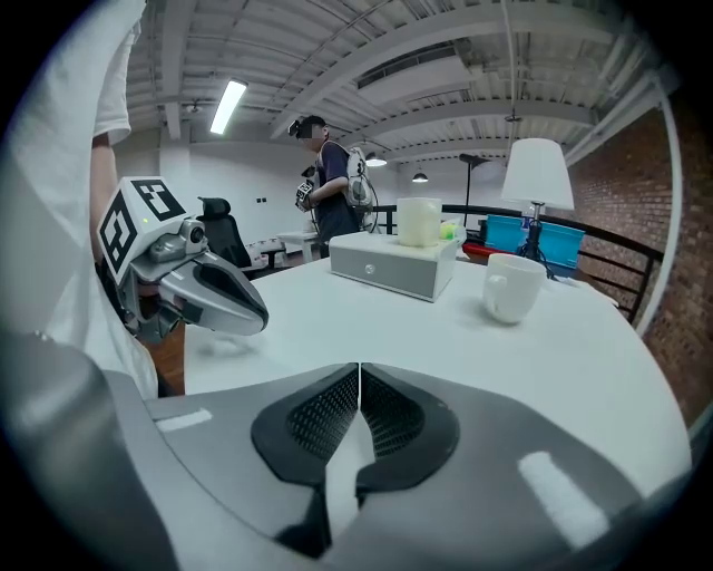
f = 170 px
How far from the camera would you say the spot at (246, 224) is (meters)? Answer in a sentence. The image puts the spot at (246, 224) at a depth of 2.94 meters.
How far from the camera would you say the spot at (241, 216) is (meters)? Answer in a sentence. The image puts the spot at (241, 216) at a depth of 2.82 meters.
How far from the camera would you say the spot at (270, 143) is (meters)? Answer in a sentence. The image puts the spot at (270, 143) at a depth of 2.68 meters.
